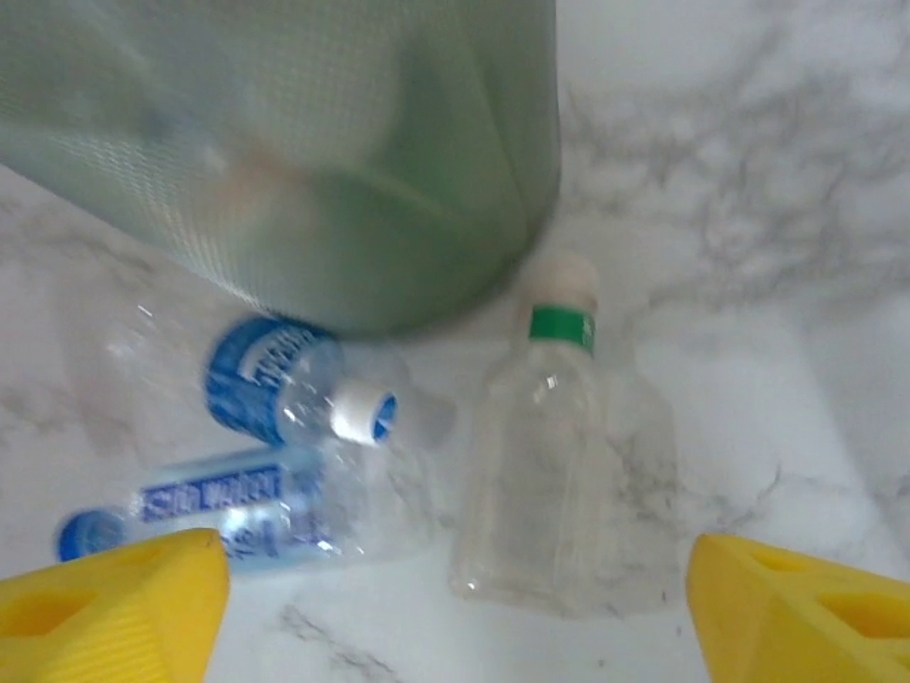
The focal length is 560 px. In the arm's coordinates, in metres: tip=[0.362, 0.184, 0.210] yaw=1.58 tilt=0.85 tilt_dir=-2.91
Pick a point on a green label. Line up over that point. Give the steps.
Green label: at (560, 323)
Where the gripper would land: (561, 572)
Offset right in the image ≈ 0.012 m
Offset up in the image ≈ 0.107 m
Image right, in the arm's axes = (cos(yaw), sin(yaw)) = (cos(1.58), sin(1.58)) = (-0.009, 1.000)
Image up, in the arm's axes = (-sin(yaw), cos(yaw)) = (-1.000, -0.009)
Move = offset right × image right + offset up × image up = 0.012 × (-0.009, 1.000) + 0.107 × (-1.000, -0.009) = (-0.107, 0.011) m
New position = tip + move = (0.362, 0.184) + (-0.107, 0.011) = (0.255, 0.195) m
Length of the move = √((-0.107)² + 0.011²) = 0.108 m
Lined up to begin with (within 0.02 m)? 0.108 ≥ 0.02, so no
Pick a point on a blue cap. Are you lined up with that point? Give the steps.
Blue cap: at (90, 532)
Where the gripper would land: (561, 572)
Offset right in the image ≈ -0.237 m
Offset up in the image ≈ 0.018 m
Image right, in the arm's axes = (cos(yaw), sin(yaw)) = (cos(1.58), sin(1.58)) = (-0.009, 1.000)
Image up, in the arm's axes = (-sin(yaw), cos(yaw)) = (-1.000, -0.009)
Move = offset right × image right + offset up × image up = -0.237 × (-0.009, 1.000) + 0.018 × (-1.000, -0.009) = (-0.016, -0.237) m
New position = tip + move = (0.362, 0.184) + (-0.016, -0.237) = (0.346, -0.053) m
Length of the move = √((-0.016)² + (-0.237)²) = 0.238 m
Lined up (within 0.02 m)? 0.238 ≥ 0.02, so no
